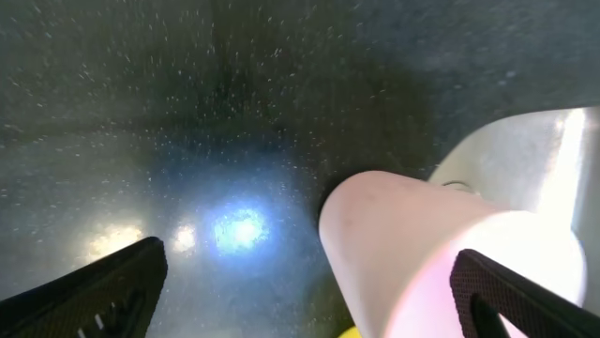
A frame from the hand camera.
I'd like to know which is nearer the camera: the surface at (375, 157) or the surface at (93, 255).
Of the surface at (375, 157) and the surface at (93, 255), the shallower in depth is the surface at (93, 255).

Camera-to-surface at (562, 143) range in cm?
From where the picture was taken, the surface at (562, 143) is about 22.2 cm away.

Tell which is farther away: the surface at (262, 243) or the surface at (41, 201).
Between the surface at (262, 243) and the surface at (41, 201), the greater distance from the camera belongs to the surface at (262, 243).

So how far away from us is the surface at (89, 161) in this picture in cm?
Looking through the camera, the surface at (89, 161) is about 12.3 cm away.

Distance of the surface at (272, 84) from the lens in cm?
The surface at (272, 84) has a depth from the camera of 14.3 cm.

